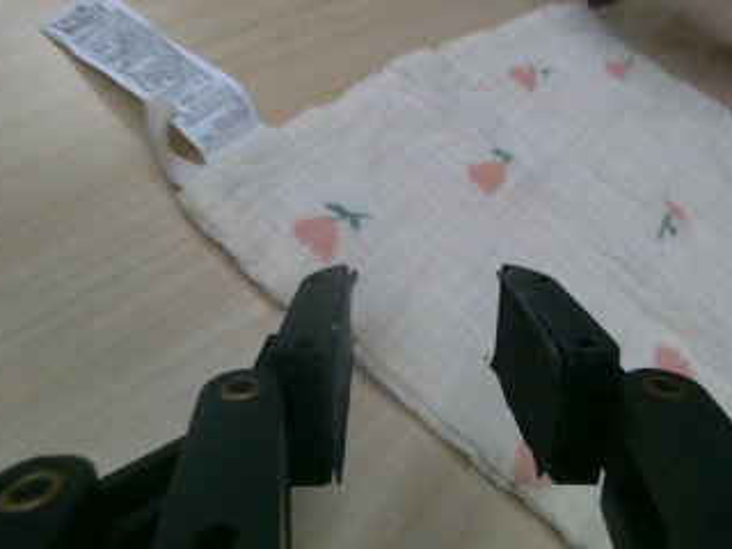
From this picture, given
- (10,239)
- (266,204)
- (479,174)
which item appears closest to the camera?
(10,239)

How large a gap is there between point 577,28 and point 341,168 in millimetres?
203

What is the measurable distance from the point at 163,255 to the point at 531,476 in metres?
0.128

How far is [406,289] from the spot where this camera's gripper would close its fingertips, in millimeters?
53

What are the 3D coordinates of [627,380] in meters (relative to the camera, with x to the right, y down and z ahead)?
(0.037, 0.015, 0.068)

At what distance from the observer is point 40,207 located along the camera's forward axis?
14.9 cm

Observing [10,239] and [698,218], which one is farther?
[698,218]

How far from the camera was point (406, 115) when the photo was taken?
0.696 ft

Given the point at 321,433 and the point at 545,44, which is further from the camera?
the point at 545,44

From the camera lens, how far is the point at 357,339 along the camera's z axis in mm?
153

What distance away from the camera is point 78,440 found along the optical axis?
0.121m

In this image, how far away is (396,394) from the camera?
0.482ft

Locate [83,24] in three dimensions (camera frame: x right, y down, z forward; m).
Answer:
(-0.109, -0.097, 0.193)

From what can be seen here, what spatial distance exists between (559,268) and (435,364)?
2.73 inches

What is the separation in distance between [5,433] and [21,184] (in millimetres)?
75

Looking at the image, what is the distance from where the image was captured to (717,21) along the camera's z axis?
35.2cm

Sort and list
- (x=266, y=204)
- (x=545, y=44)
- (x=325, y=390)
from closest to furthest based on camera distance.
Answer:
(x=325, y=390) < (x=266, y=204) < (x=545, y=44)

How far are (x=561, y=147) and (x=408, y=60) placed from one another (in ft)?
0.271

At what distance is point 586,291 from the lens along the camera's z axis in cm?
18.6

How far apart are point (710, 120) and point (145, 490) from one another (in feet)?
1.081

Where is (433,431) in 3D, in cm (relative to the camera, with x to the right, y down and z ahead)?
(2.0, 4.6, 14.4)

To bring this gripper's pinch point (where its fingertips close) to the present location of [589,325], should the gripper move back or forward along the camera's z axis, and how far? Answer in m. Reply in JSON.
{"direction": "back", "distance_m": 0.036}

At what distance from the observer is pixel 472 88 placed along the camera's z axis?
0.235 m

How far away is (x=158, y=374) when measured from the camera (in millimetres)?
133

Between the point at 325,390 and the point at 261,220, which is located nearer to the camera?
the point at 325,390

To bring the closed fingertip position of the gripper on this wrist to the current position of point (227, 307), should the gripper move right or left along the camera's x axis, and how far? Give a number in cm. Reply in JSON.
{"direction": "left", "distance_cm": 5.3}

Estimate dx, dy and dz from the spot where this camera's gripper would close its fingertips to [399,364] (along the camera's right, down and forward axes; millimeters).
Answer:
(-2, 20, 39)
